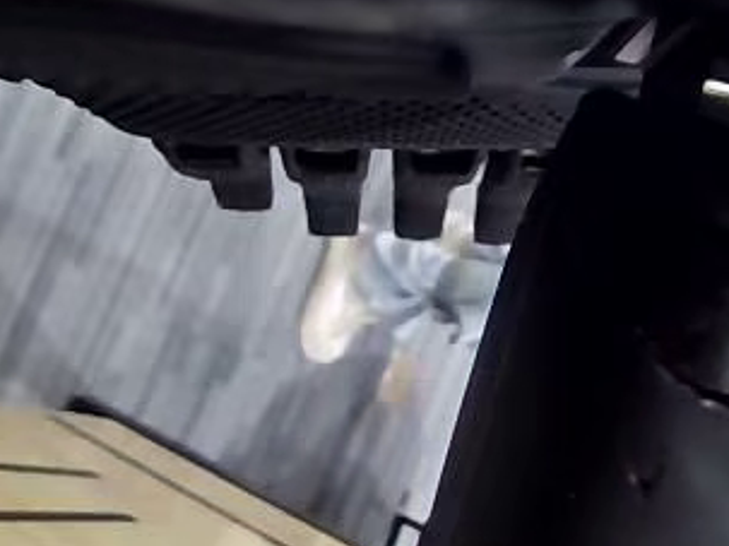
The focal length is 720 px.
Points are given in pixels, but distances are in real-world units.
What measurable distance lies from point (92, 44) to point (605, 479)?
4.8 cm

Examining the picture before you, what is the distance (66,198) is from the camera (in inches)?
34.96

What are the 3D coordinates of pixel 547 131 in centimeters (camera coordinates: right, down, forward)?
(2.1, -1.6, 8.6)

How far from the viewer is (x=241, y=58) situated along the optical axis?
5.5 cm

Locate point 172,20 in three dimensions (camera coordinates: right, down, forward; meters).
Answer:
(-0.013, -0.016, 0.051)

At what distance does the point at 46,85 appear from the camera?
6.7cm

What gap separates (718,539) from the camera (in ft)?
0.161

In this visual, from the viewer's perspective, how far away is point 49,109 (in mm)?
849

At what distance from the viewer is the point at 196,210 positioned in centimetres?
103.6

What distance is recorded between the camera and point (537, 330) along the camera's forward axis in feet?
0.180

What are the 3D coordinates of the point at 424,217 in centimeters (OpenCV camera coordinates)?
(1.2, -1.1, 14.5)

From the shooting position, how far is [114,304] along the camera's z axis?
3.170ft

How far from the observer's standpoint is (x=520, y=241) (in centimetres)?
6.1
